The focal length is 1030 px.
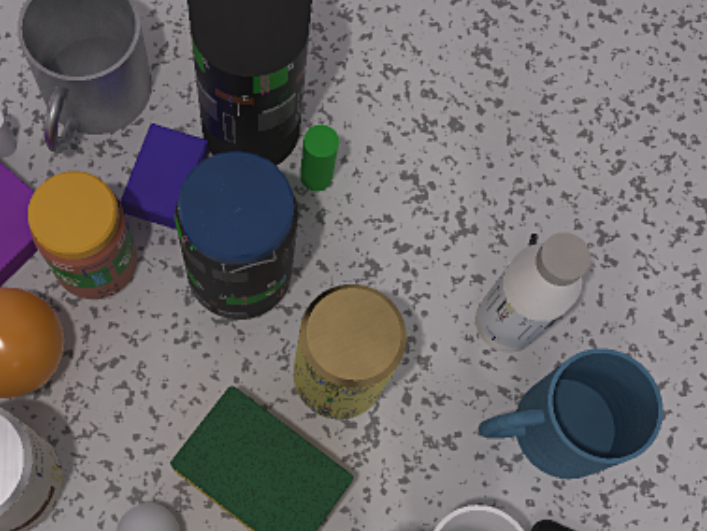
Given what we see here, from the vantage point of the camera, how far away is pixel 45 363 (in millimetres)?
677

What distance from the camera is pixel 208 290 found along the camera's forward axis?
69.1cm

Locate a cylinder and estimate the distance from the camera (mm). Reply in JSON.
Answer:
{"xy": [318, 157], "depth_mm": 728}

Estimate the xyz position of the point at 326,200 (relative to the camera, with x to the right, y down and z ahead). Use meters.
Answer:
(-0.021, -0.049, 0.785)

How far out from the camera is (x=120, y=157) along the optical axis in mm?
781

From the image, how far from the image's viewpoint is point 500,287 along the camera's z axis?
68.8 cm

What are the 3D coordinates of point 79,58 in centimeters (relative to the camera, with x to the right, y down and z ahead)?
(-21.4, -16.1, 79.9)

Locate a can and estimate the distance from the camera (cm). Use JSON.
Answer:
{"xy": [346, 350], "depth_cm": 62.4}

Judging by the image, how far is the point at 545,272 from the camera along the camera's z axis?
625 mm

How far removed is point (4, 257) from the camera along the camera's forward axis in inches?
28.51

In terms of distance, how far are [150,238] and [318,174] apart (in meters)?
0.134

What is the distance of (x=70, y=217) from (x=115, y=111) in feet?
0.442

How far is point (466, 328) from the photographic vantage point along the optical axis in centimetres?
76.3

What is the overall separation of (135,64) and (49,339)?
20.5 centimetres

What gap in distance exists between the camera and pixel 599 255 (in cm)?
79.1
